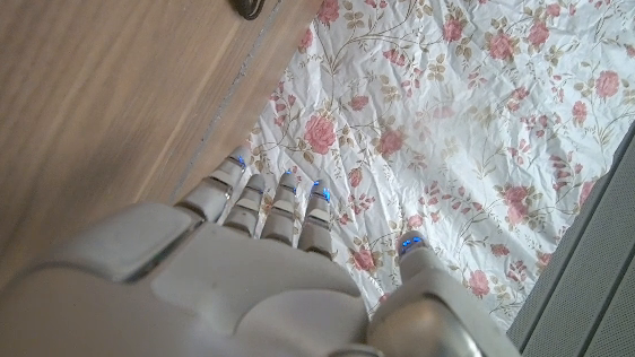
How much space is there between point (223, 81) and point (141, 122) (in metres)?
0.119

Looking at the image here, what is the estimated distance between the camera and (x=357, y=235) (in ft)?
2.026

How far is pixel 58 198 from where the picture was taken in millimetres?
146

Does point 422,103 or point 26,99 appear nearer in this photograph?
point 26,99

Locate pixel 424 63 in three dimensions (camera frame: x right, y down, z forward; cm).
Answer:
(25.0, -25.0, 60.9)

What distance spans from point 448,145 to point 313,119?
0.335 meters

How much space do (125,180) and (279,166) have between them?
39.6 cm

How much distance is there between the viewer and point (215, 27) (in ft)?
0.694

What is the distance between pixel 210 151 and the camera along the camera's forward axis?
14.58 inches

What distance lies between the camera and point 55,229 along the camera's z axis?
157mm

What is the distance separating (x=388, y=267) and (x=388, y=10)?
0.560 m

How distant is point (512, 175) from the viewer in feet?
2.147

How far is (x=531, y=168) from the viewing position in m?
0.652

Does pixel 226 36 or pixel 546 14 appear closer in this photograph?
pixel 226 36

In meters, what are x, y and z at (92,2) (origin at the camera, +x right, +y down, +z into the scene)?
(-0.100, -0.072, 0.109)

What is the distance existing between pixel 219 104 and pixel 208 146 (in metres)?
0.068

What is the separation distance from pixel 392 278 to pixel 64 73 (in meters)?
0.662

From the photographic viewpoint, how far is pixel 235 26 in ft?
0.802

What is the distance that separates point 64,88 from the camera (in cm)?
11.6

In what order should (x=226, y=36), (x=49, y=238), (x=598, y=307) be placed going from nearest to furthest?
(x=49, y=238), (x=226, y=36), (x=598, y=307)

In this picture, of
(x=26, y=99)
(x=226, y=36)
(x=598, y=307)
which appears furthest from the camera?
(x=598, y=307)

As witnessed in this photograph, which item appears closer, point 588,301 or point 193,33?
point 193,33

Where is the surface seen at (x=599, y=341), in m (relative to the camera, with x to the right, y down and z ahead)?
(1.162, 0.624, 1.093)
